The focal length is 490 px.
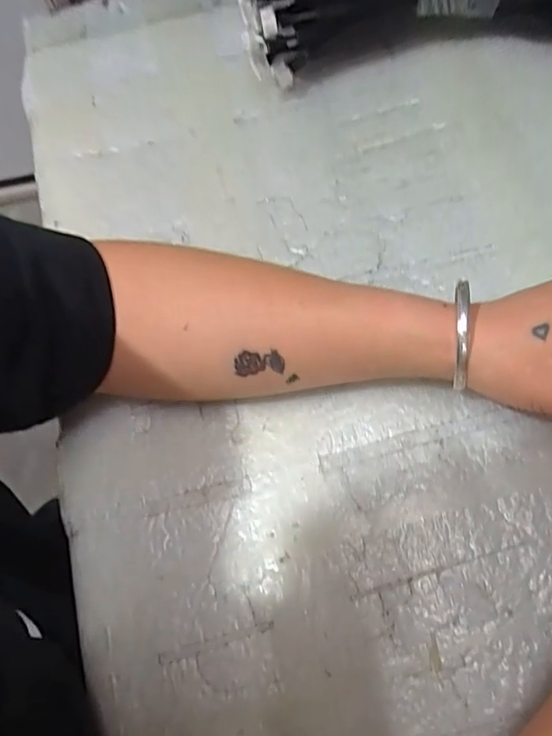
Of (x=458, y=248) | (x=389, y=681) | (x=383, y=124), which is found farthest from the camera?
(x=383, y=124)

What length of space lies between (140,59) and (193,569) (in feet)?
1.24

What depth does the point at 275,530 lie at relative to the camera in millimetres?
263

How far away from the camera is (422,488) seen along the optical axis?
0.25 meters

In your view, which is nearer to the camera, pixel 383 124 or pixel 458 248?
pixel 458 248

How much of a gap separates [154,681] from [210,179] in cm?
31.5

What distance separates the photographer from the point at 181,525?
0.27m

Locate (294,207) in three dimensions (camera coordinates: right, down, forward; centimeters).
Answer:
(1.7, -10.0, 36.1)

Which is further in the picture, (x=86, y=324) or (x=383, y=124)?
(x=383, y=124)

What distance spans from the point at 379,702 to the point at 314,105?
1.303ft

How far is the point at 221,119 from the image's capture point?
0.42 m

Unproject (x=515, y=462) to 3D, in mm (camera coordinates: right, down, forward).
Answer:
(133, 53, 251)

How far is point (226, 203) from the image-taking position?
1.222 ft

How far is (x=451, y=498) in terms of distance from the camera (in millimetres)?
247

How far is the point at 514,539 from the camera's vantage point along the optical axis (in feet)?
0.76

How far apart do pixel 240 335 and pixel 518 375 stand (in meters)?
0.14

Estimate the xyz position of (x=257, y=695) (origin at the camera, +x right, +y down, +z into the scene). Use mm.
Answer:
(-11, 165, 224)

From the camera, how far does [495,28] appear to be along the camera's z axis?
400 millimetres

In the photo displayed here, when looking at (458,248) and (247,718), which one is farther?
(458,248)

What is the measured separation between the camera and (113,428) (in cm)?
31.0

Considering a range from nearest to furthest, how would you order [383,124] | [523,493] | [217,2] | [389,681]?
[389,681]
[523,493]
[383,124]
[217,2]

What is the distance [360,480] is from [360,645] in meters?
0.09

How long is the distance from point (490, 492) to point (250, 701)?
16.6cm
